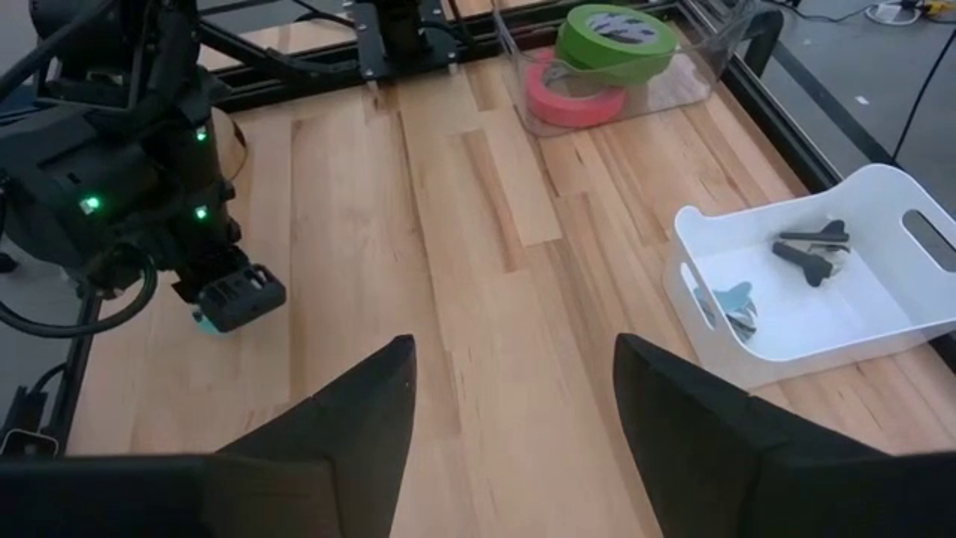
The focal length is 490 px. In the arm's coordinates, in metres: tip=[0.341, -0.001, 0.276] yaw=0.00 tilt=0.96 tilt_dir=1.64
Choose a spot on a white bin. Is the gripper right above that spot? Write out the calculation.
White bin: pixel (877, 308)
Going straight down, the gripper lands at: (529, 521)
Error right in the picture ≈ 0.304 m
Error up in the picture ≈ 0.156 m
Picture right, in the arm's axes = (cos(yaw), sin(yaw)) = (cos(0.00), sin(0.00)) = (1.000, 0.000)
Picture up, in the arm's axes = (-sin(yaw), cos(yaw)) = (0.000, 1.000)
Move = error right × picture right + error up × picture up = 0.304 × (1.000, 0.000) + 0.156 × (0.000, 1.000) = (0.304, 0.156) m
New position = tip + move = (0.341, -0.001) + (0.304, 0.156) = (0.645, 0.155) m
Length of the move = √(0.304² + 0.156²) = 0.342 m
Lined up (within 0.02 m)? 0.342 ≥ 0.02, so no
